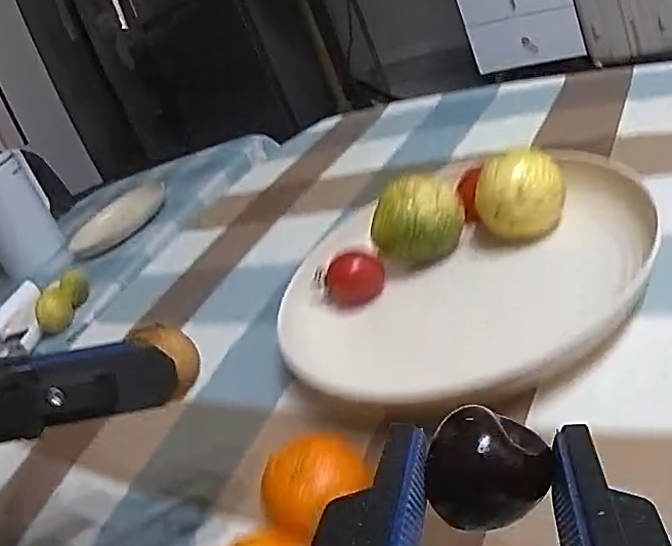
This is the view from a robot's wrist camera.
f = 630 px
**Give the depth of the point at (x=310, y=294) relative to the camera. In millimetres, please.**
The point at (x=310, y=294) sits about 359 mm away.

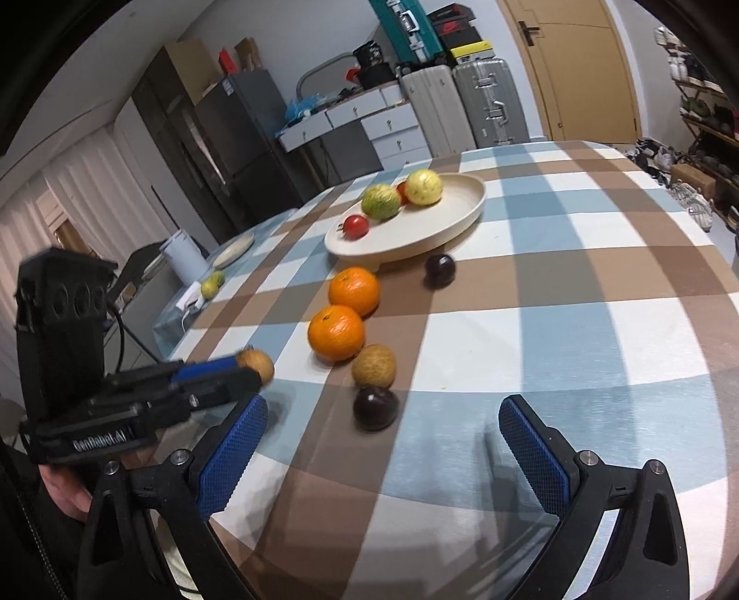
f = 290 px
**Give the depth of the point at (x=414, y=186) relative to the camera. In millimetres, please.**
The point at (x=414, y=186) sits about 328 mm away.

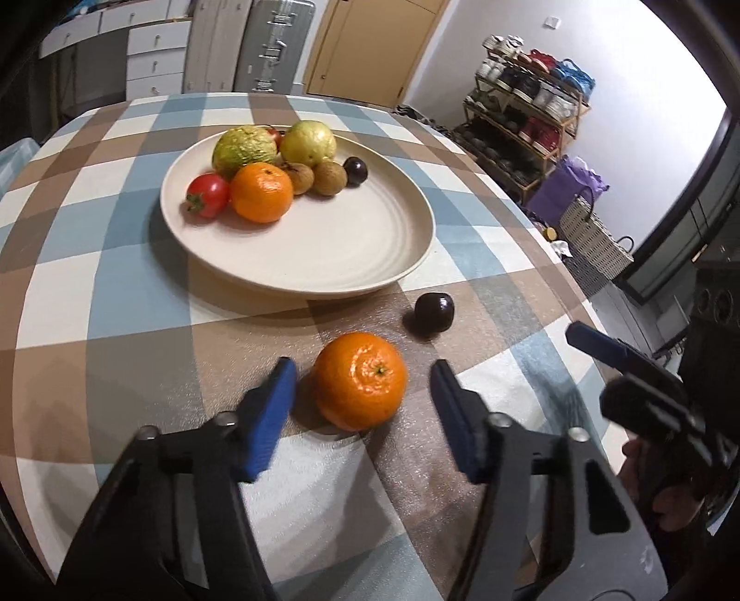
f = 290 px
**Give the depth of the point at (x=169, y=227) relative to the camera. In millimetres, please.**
The point at (x=169, y=227) sits about 137 mm away.

